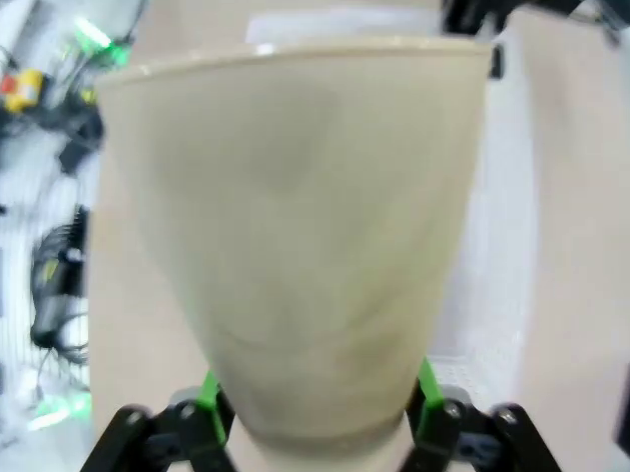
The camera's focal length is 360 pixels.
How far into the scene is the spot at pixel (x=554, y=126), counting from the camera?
Along the camera's viewing axis, the spot at pixel (x=554, y=126) is 29.0 cm out.

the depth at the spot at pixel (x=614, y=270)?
From the lens, the spot at pixel (x=614, y=270) is about 26.6 cm away.

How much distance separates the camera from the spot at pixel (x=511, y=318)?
Along the camera's viewing axis, the spot at pixel (x=511, y=318) is 28.1 cm out.

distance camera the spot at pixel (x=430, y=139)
In this image, the depth of the spot at pixel (x=430, y=139) is roughly 5.4 cm.

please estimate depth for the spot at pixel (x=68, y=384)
Measured from the camera, the spot at pixel (x=68, y=384) is 49.5 cm away.

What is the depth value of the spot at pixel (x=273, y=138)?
Along the camera's viewing axis, the spot at pixel (x=273, y=138) is 4.8 cm out.

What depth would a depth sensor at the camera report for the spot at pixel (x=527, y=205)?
The estimated depth of the spot at pixel (x=527, y=205) from the camera is 28.9 cm.

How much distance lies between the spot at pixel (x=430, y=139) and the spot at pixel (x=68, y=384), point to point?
From the spot at pixel (x=430, y=139) to the spot at pixel (x=68, y=384) it is 68.7 cm.

